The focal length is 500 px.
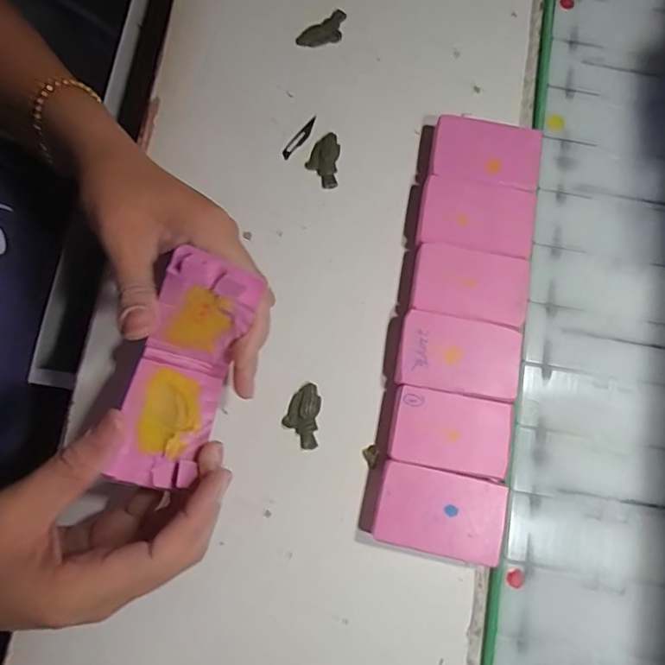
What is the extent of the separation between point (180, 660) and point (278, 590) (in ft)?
0.208

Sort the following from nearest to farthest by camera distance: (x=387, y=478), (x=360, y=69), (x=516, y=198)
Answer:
(x=387, y=478)
(x=516, y=198)
(x=360, y=69)

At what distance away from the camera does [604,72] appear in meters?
0.346

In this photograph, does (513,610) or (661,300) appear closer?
(513,610)

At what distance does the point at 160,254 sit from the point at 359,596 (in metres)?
0.220

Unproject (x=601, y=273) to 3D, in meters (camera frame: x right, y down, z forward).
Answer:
(0.171, -0.038, 0.320)

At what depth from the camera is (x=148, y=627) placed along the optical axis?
0.910 ft

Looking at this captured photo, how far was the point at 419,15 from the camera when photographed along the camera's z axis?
357mm

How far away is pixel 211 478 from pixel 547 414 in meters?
0.199

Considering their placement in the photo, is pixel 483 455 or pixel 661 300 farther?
pixel 661 300

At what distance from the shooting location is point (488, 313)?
300 mm

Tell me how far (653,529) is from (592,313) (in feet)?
0.429

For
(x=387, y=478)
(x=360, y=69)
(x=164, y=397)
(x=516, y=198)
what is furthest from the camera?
(x=360, y=69)

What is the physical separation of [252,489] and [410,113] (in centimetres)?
26.5

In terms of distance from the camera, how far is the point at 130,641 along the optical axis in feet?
0.904

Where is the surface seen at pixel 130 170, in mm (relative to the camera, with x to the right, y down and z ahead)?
(-106, -85, 264)

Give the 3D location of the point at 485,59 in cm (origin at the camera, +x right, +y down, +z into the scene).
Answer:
(10.8, -19.2, 35.2)

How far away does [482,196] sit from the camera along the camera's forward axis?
313mm

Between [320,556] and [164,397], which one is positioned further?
[320,556]

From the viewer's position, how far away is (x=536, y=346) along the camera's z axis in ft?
1.013

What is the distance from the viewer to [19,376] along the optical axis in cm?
35.6

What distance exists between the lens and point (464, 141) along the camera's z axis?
0.319 metres

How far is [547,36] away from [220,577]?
41.6 centimetres
